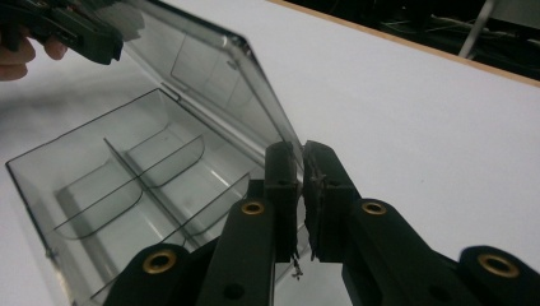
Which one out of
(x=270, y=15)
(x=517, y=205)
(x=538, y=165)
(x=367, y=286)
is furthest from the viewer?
(x=270, y=15)

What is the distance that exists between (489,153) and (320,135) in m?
0.149

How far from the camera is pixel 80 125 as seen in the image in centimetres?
28.4

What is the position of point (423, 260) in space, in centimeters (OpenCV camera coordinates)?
(3.1, 2.2, 5.5)

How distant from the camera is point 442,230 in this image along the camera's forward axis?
19.7cm

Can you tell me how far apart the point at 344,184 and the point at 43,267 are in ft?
0.719

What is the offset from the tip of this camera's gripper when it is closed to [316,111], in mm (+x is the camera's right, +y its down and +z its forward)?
(40, -49, 177)

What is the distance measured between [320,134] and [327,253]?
0.635ft

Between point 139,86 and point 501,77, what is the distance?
1.403ft

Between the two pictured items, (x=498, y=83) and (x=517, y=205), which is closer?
(x=517, y=205)

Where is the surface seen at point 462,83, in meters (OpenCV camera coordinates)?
(0.221, -0.079, 0.314)

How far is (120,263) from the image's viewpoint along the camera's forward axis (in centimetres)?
18.7

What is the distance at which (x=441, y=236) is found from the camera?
194 mm

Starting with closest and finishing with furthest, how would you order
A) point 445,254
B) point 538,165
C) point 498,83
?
point 445,254, point 538,165, point 498,83

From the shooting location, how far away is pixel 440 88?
30.9 centimetres

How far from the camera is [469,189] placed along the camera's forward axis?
0.219m

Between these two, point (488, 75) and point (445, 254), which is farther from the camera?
point (488, 75)

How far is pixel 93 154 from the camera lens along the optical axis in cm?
25.7

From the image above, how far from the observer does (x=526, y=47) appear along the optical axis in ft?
4.692

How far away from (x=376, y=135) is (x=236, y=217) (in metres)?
0.224

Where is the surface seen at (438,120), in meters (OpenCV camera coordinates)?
(0.169, -0.032, 0.274)

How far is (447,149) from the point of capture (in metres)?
0.248

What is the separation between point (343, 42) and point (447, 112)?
0.174m

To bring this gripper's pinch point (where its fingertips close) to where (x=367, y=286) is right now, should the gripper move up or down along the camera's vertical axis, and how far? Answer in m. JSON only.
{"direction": "down", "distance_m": 0.025}

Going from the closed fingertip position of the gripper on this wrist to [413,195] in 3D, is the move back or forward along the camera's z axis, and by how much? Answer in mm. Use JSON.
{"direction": "forward", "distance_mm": 105}

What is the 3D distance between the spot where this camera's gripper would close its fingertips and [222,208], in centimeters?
10.9

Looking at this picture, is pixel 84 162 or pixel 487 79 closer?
pixel 84 162
